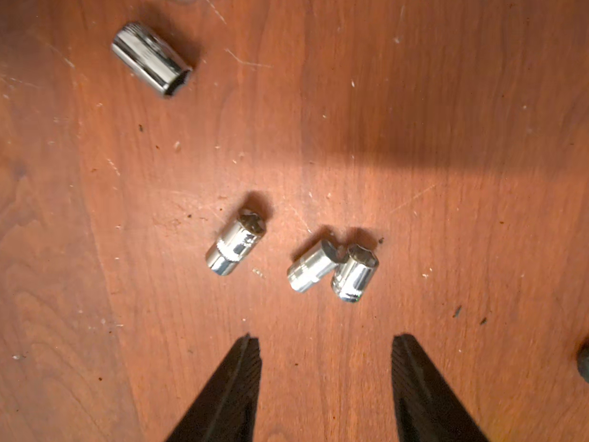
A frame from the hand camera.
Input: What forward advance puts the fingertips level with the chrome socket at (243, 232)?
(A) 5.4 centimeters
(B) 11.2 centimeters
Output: (A) 5.4 centimeters
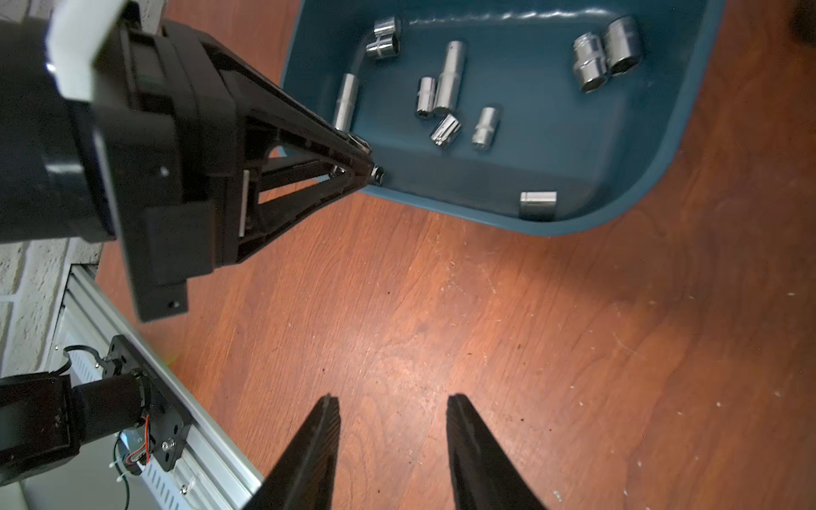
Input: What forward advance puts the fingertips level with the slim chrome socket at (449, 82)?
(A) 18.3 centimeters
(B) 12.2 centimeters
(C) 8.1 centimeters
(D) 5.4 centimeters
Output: (A) 18.3 centimeters
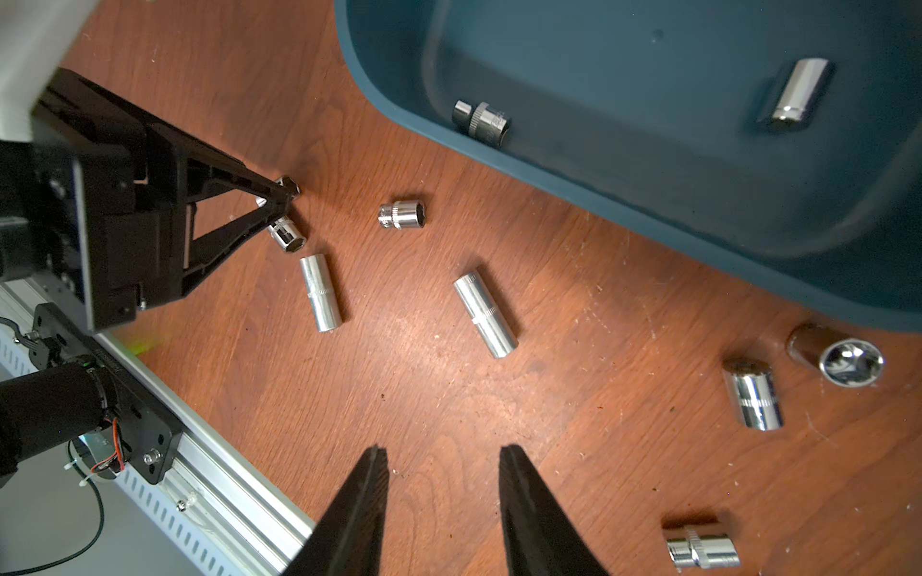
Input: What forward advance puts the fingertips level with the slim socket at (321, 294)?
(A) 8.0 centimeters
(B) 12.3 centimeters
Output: (B) 12.3 centimeters
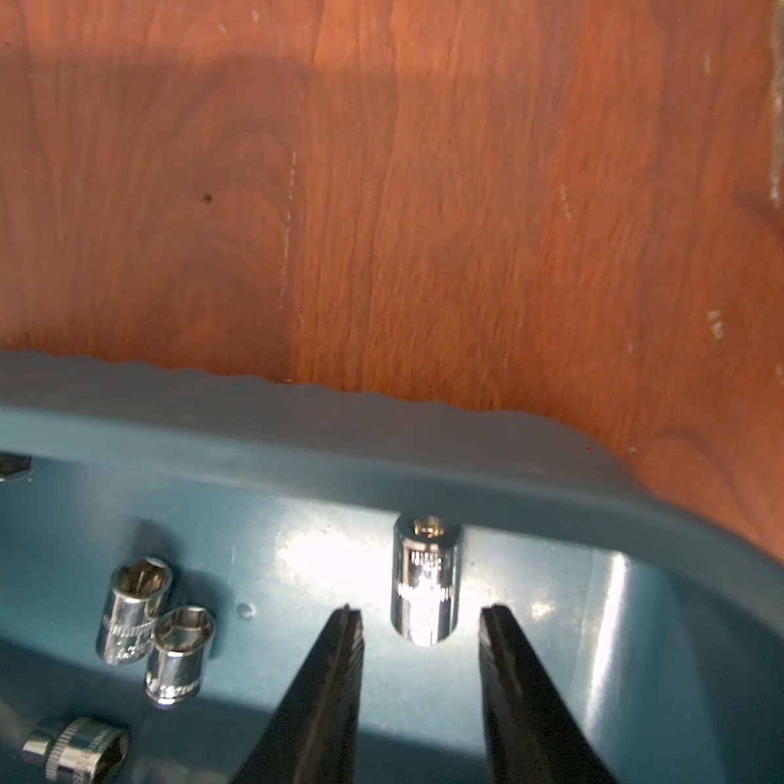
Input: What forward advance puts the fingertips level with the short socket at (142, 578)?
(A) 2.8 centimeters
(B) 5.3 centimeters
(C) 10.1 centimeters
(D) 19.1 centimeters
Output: (A) 2.8 centimeters
